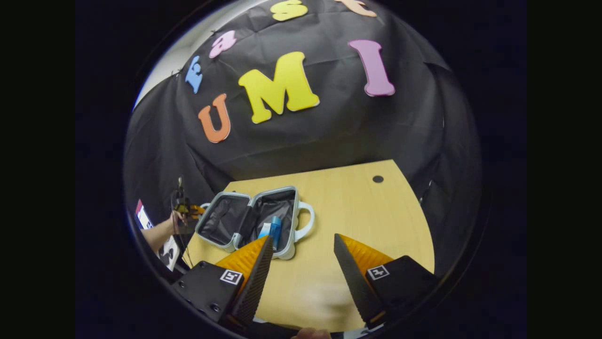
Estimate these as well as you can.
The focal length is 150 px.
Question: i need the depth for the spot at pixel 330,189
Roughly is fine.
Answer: Depth: 72 centimeters.

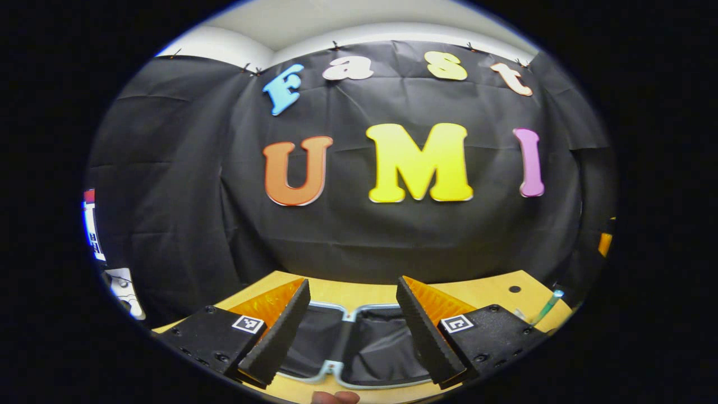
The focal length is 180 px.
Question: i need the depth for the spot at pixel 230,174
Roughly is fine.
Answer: Depth: 61 centimeters.

